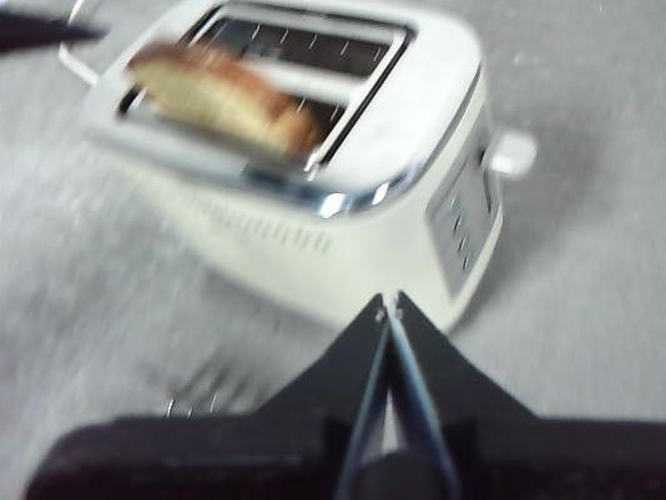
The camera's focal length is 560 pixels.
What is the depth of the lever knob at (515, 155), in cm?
33.1
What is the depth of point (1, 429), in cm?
43.7
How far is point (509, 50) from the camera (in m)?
0.568
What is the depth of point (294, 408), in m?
0.080
